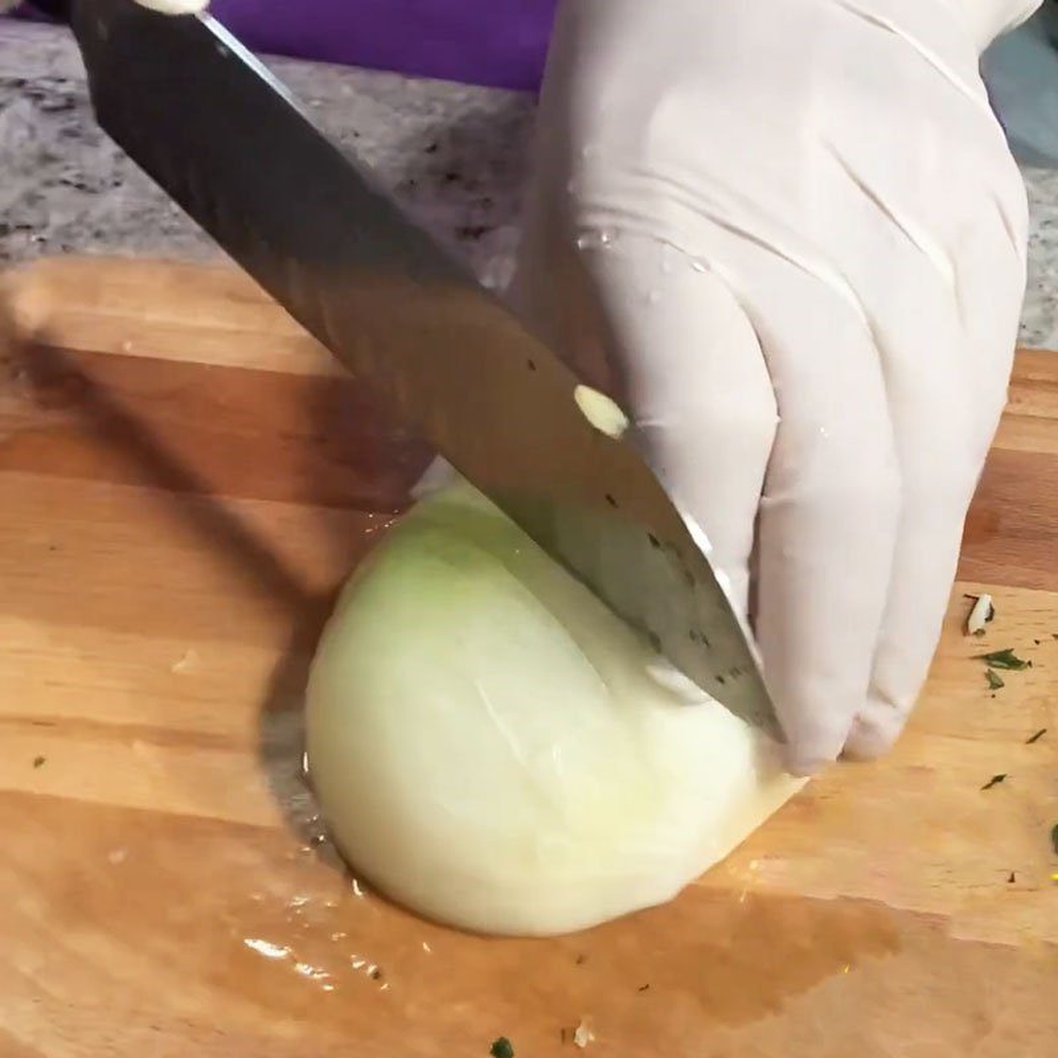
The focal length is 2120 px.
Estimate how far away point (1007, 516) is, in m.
0.434
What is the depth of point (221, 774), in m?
0.392
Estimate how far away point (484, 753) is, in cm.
36.7
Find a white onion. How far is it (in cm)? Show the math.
Location: (515, 738)
Edge pixels: (336, 611), (701, 869)
Span in pixels = √((701 - 336)² + (869 - 611)²) = 447 px
True span ≈ 7.8 cm
Depth = focal length · true span / span in pixels = 2120 · 7.8 / 447 = 37.0 cm
